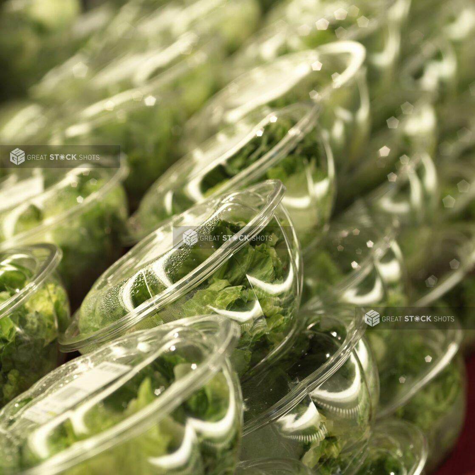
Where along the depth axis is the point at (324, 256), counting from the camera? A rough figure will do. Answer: About 73 centimeters.
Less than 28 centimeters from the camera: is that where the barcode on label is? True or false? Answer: False.
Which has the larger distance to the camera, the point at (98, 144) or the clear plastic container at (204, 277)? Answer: The point at (98, 144).
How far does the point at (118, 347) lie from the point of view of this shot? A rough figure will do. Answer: About 53 centimeters.
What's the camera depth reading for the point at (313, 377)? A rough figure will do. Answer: About 58 centimeters.
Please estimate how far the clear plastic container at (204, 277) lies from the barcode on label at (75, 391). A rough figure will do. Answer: About 10 centimeters.
